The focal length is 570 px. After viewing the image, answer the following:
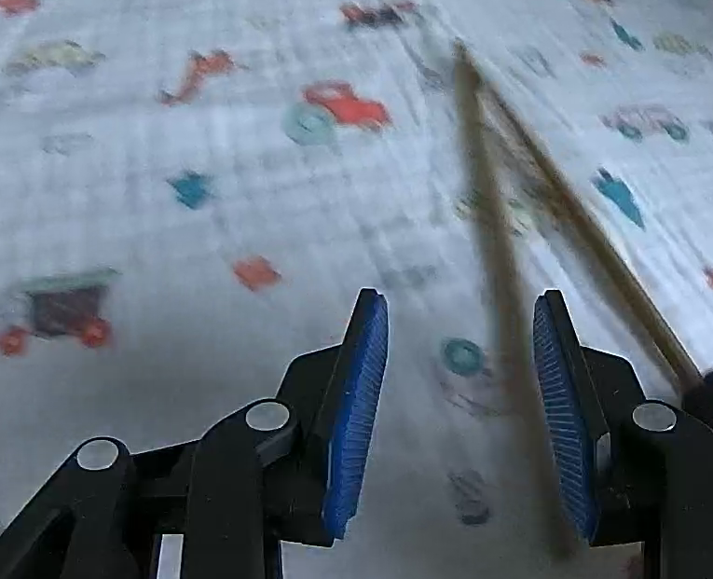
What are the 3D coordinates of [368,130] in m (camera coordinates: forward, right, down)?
(0.229, 0.004, -0.064)

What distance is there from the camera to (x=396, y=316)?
0.19 meters

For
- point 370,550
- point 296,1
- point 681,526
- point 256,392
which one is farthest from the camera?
point 296,1

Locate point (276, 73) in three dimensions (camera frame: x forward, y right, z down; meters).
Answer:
(0.243, -0.038, -0.095)

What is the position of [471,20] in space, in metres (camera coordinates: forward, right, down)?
(0.289, 0.061, -0.148)

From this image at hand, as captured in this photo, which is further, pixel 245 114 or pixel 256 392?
pixel 245 114

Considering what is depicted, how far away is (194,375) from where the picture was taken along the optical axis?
6.56 inches

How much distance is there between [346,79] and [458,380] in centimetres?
14.5

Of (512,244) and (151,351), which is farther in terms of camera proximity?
(512,244)

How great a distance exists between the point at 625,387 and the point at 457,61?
218mm

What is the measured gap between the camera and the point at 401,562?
144 millimetres

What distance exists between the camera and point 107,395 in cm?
15.9

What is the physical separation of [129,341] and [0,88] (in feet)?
0.48

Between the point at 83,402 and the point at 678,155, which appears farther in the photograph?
the point at 678,155

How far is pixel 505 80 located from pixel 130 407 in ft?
0.72

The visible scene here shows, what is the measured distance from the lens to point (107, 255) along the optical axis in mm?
183

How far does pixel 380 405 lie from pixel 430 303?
40 mm

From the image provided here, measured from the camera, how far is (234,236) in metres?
0.19

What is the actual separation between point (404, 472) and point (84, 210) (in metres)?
0.14

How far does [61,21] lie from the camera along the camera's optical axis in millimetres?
247

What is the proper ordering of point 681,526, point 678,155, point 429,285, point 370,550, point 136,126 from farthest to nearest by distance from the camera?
1. point 678,155
2. point 136,126
3. point 429,285
4. point 370,550
5. point 681,526

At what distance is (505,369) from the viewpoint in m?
0.18

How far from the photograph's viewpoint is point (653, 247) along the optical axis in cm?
21.1
